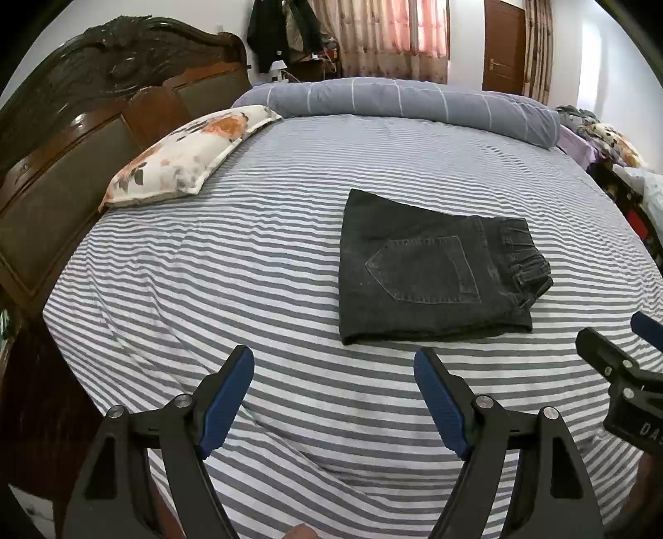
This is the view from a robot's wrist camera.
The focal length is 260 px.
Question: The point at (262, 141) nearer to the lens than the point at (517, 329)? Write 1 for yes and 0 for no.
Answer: 0

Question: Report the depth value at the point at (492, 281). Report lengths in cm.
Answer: Approximately 28.3 centimetres

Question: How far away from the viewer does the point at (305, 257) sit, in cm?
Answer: Approximately 35.8 centimetres

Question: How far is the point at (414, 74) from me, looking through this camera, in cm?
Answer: Approximately 233.6 centimetres

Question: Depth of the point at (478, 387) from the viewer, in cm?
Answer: Approximately 22.6 centimetres

